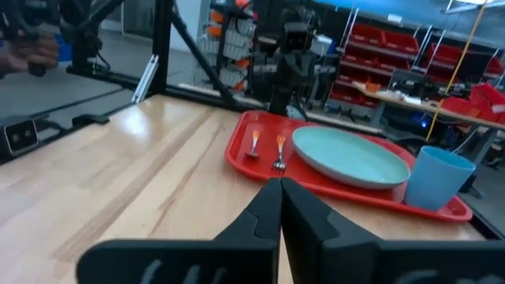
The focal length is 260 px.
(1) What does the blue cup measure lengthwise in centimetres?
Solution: 10.4
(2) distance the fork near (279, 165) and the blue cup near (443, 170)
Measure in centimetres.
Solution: 25.9
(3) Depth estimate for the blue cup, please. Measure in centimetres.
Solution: 39.0
